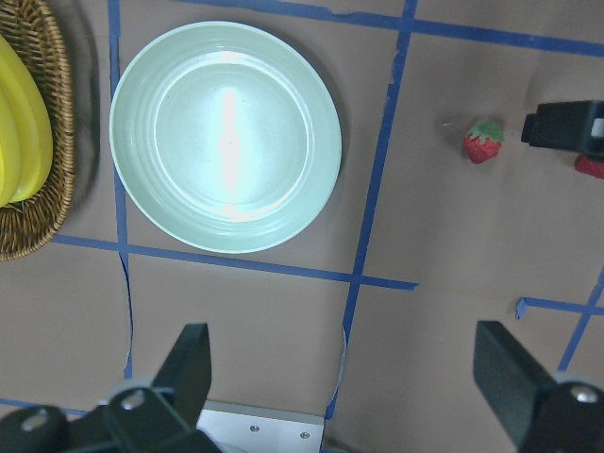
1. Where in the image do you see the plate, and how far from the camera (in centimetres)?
<225, 137>, 38.5 cm
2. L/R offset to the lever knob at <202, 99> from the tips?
I don't see a lever knob.
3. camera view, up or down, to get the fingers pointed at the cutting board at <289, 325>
I don't see a cutting board.
